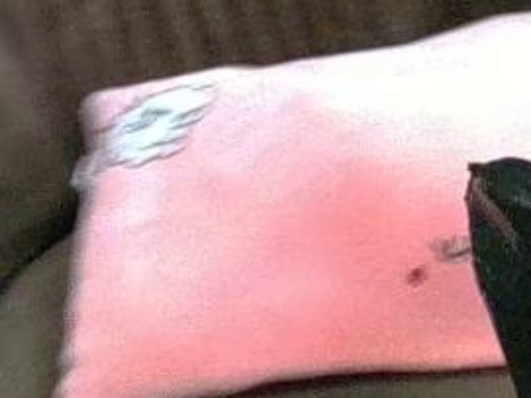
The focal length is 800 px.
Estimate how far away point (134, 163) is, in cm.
53.0
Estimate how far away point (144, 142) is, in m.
0.538
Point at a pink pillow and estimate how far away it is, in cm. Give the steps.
Location: (271, 224)
Opposite edges: (319, 59), (377, 369)
Apparent size = sqrt((377 - 319)^2 + (369 - 59)^2) = 315 px
Physical size ≈ 19.8 cm
Depth = focal length * physical size / apparent size = 800 * 19.8 / 315 = 50.3 cm
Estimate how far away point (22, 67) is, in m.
0.615
